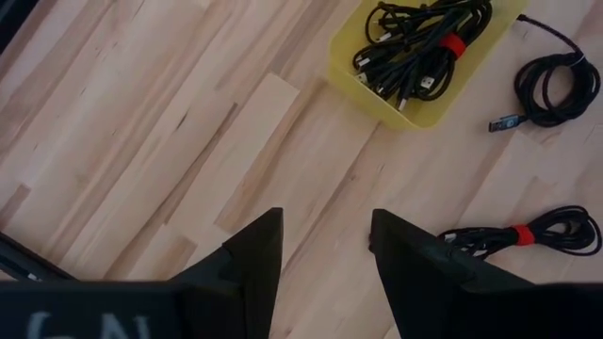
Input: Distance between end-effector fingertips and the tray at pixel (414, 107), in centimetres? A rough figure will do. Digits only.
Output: 28
